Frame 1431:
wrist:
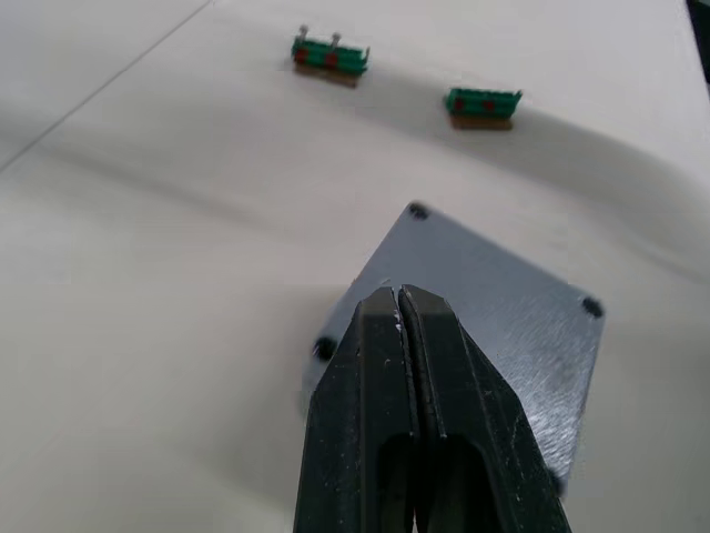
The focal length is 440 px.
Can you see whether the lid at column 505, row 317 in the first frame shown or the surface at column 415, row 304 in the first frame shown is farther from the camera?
lid at column 505, row 317 in the first frame shown
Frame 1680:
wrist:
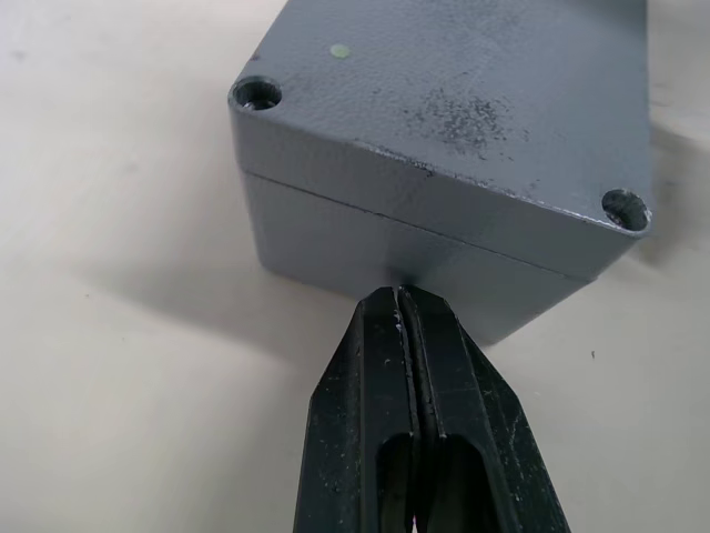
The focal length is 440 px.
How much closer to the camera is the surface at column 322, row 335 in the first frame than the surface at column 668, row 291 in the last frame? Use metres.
0.036
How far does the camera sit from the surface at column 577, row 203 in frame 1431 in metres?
0.243
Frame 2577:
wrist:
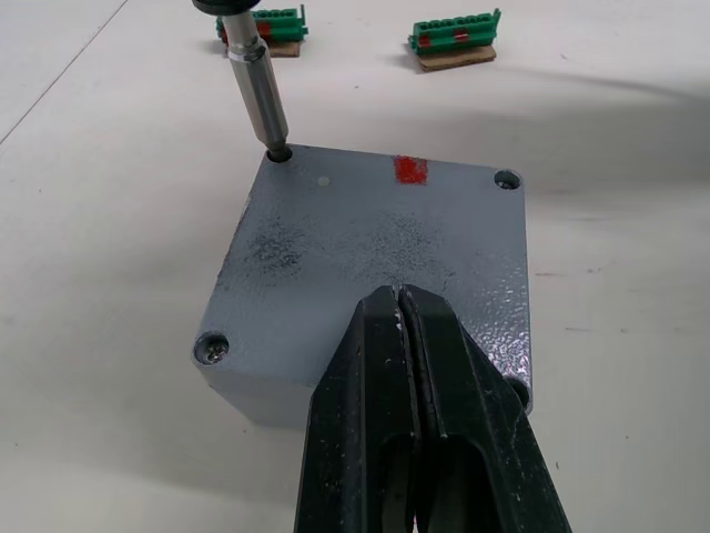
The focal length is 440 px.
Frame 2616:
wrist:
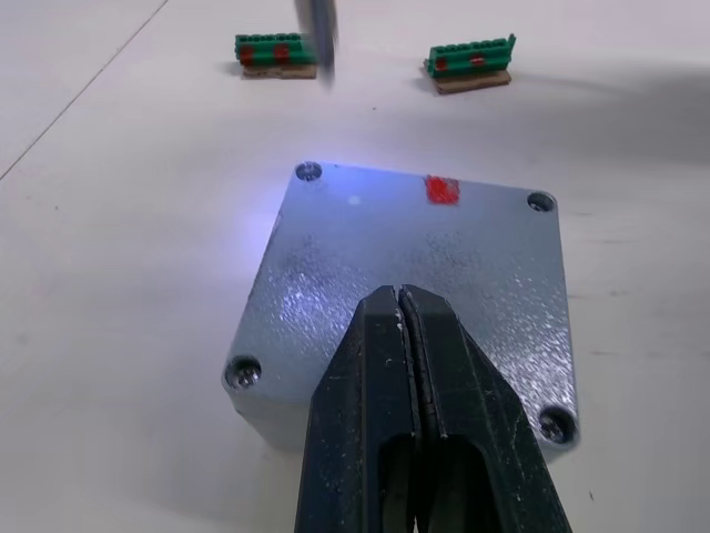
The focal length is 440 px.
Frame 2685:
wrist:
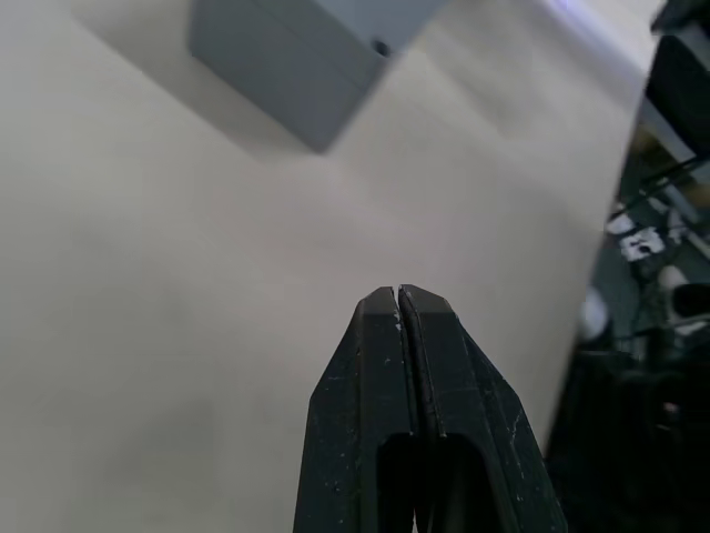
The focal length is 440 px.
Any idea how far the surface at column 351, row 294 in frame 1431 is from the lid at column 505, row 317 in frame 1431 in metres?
0.046
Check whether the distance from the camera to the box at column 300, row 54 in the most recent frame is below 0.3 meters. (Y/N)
Y
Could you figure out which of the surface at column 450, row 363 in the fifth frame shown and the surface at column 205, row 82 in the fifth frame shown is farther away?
surface at column 205, row 82 in the fifth frame shown
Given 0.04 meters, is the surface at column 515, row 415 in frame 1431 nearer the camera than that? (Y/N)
N
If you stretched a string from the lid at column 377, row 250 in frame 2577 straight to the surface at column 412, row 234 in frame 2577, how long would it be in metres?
0.010
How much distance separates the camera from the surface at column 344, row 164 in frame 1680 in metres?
0.076
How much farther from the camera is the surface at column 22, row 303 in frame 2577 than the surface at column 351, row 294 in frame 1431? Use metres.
0.037
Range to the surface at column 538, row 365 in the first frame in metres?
0.121
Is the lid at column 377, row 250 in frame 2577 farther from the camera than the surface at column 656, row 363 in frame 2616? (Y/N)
N
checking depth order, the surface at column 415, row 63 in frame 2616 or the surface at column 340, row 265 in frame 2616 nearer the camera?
surface at column 340, row 265 in frame 2616
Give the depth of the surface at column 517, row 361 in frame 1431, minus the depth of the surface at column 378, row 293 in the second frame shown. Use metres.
0.032
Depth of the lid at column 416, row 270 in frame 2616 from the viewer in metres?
0.107
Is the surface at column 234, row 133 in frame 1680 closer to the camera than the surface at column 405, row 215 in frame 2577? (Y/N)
Y
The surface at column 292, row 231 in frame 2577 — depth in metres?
0.110
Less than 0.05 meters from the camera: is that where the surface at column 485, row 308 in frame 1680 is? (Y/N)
N
